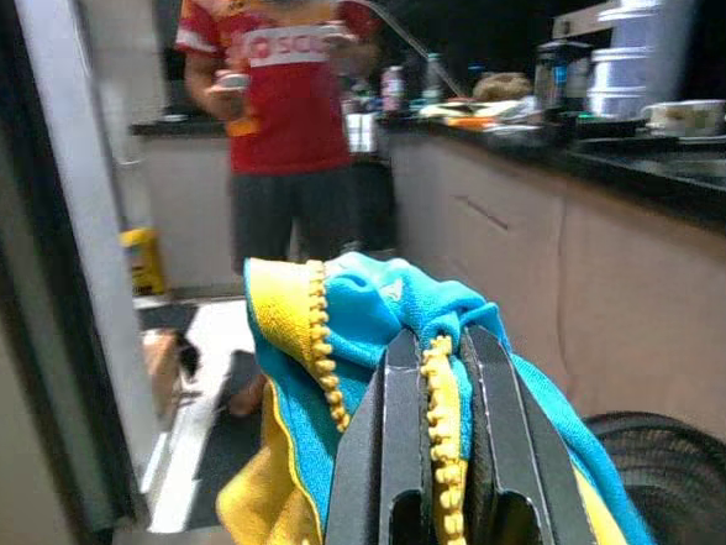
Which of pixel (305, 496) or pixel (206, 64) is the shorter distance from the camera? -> pixel (305, 496)
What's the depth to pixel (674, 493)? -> 551 millimeters
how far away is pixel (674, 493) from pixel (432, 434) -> 622 millimeters
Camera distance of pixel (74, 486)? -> 877 millimeters
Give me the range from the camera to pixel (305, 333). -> 101 millimeters
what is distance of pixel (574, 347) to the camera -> 1015 millimeters
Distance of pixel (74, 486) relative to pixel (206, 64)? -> 963 millimeters
